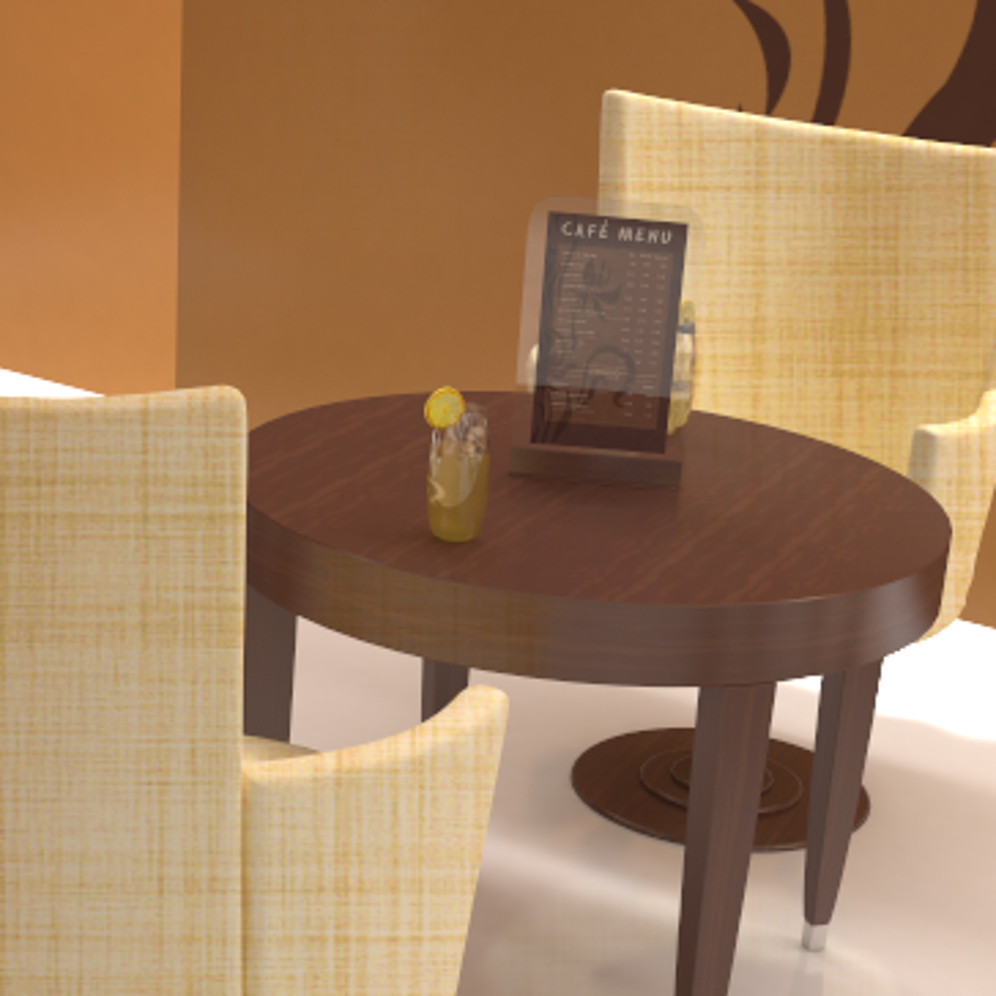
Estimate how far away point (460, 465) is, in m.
2.624
